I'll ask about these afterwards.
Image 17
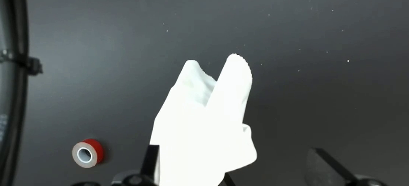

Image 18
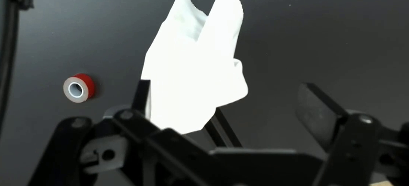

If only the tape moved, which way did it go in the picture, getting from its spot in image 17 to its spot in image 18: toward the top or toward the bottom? toward the top
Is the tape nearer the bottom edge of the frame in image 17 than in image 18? yes
